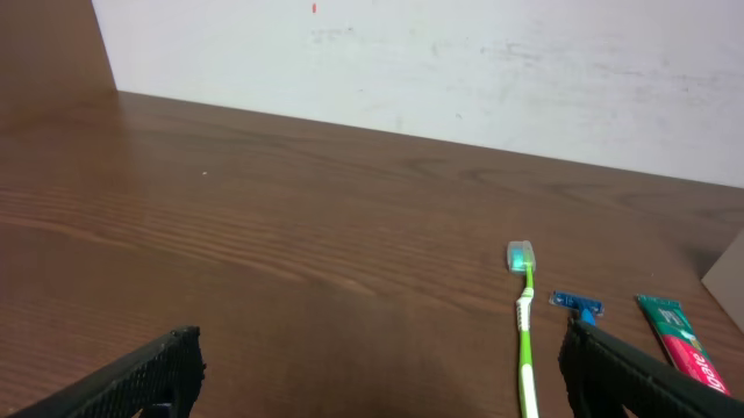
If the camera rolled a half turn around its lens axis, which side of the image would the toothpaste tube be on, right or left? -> Left
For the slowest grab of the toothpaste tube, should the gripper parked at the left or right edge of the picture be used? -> Left
